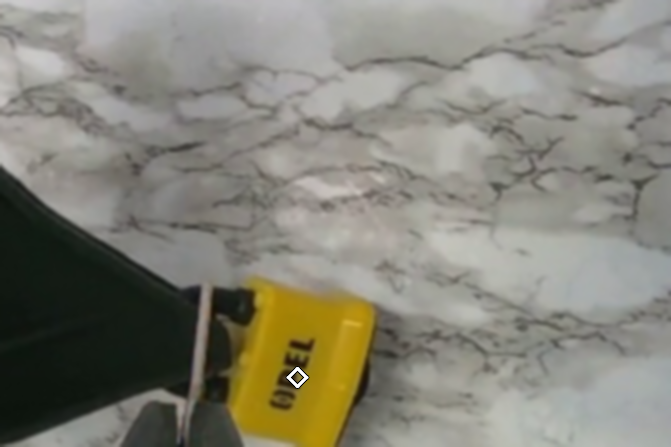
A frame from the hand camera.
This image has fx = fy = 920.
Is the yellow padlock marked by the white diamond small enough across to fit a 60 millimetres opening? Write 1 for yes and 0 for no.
1

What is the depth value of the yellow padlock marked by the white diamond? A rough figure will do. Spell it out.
Two hundred sixty-six millimetres

